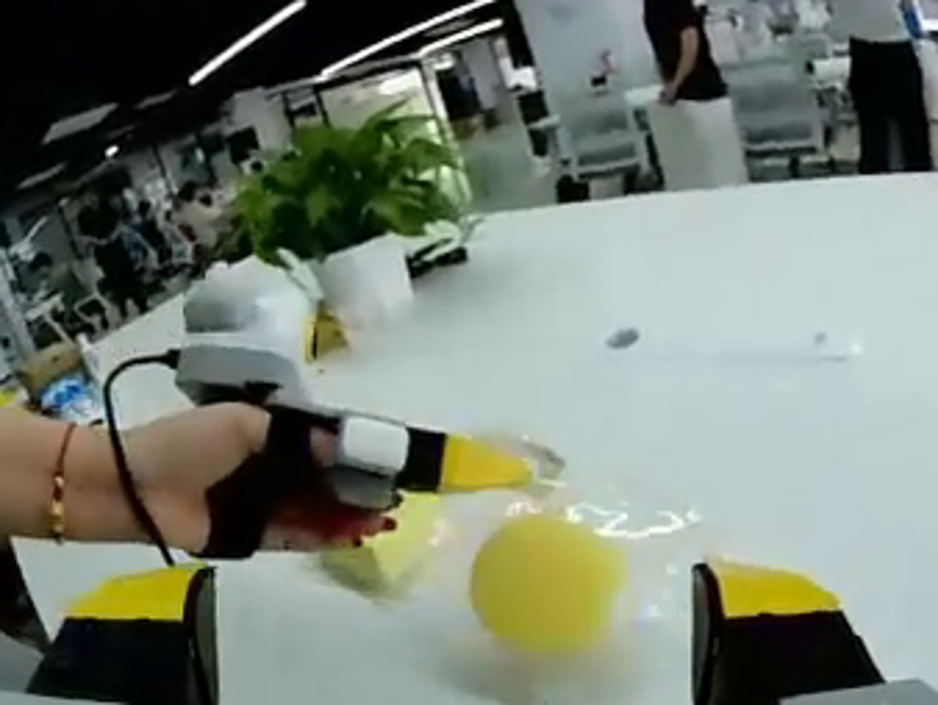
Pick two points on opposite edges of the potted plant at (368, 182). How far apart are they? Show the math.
Physical size ≈ 27.7 cm
Edges: (314, 262), (415, 116)
Size in pixels = √((415 - 314)² + (262 - 116)²) = 178 px
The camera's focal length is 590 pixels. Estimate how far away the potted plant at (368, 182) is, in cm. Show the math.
Distance = focal length · physical size / size in pixels = 590 · 27.7 / 178 = 91.8 cm
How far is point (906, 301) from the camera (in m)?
0.466
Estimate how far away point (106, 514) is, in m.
0.228
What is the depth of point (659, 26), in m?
2.329
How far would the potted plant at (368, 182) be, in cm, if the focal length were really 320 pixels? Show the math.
Distance = focal length · physical size / size in pixels = 320 · 27.7 / 178 = 49.8 cm
